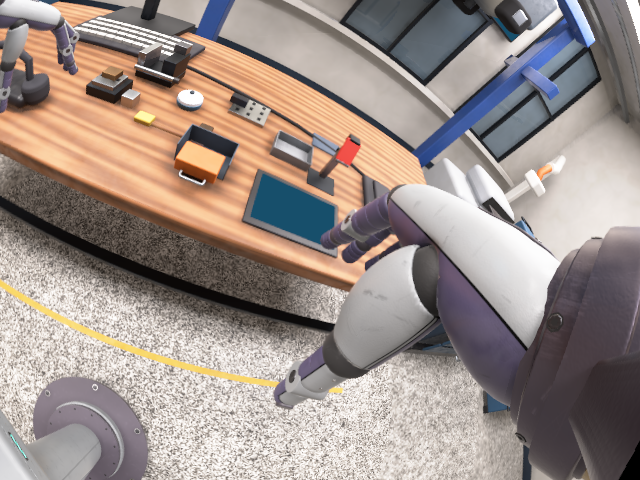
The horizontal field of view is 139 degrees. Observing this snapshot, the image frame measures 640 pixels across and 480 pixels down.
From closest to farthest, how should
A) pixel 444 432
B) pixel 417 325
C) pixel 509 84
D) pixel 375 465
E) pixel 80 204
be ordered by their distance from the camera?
pixel 417 325, pixel 80 204, pixel 375 465, pixel 444 432, pixel 509 84

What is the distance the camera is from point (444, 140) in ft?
8.82

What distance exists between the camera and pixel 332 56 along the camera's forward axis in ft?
8.47

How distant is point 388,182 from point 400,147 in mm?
460

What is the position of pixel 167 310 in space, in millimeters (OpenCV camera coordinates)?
(-710, 328, 1055)

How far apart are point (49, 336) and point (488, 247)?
4.627 ft

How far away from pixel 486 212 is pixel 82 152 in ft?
2.39

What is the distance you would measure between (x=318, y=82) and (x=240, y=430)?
344.8 centimetres

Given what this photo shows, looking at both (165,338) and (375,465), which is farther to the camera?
(375,465)

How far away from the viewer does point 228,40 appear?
2373 mm

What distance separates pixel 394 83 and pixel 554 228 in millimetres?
3291

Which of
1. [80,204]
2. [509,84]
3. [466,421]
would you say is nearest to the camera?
[80,204]

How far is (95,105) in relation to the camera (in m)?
0.48

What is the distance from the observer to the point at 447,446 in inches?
58.73

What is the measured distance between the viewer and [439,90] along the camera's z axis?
278.5 centimetres

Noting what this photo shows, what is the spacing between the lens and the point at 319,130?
3.253 feet

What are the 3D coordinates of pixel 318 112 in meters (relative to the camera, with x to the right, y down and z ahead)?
(-0.007, -0.563, 1.071)

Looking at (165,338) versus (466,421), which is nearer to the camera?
(165,338)

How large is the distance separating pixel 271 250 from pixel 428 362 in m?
1.83

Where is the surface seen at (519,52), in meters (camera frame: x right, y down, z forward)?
(2.543, -2.390, 2.052)

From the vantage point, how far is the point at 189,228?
0.53m

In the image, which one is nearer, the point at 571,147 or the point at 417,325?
the point at 417,325

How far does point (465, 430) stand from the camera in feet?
5.49
